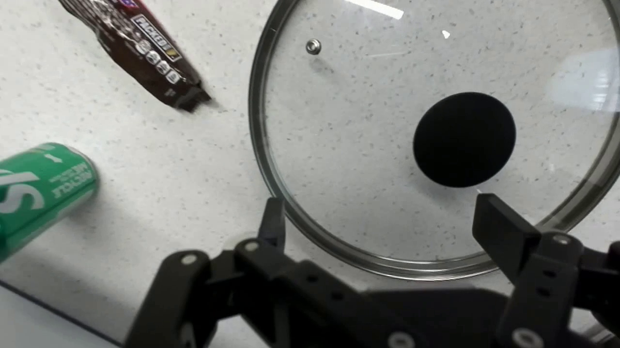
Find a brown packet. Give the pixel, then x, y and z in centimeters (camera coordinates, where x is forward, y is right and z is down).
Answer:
[145, 58], at (23.6, -11.2, -7.5)

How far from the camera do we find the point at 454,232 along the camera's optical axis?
0.987ft

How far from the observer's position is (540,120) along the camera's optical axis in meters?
0.264

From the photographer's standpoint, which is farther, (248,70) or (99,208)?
(99,208)

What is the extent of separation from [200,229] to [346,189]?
13.4cm

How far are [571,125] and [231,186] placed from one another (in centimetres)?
26.8

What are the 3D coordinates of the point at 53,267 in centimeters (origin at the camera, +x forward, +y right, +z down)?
(33.8, -24.9, 9.3)

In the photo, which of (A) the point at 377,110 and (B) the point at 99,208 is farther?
(B) the point at 99,208

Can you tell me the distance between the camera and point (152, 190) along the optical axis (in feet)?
0.995

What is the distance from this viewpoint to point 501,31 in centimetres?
24.3

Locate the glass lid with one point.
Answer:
[368,145]

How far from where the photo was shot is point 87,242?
1.069ft

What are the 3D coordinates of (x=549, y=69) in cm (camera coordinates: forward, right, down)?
(25.0, 16.7, -7.1)

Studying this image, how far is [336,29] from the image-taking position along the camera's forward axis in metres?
0.249

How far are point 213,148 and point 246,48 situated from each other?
0.084 meters

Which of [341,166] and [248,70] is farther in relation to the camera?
[341,166]

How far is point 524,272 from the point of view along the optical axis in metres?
0.090

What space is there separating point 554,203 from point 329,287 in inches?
10.93

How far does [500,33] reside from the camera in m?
0.244
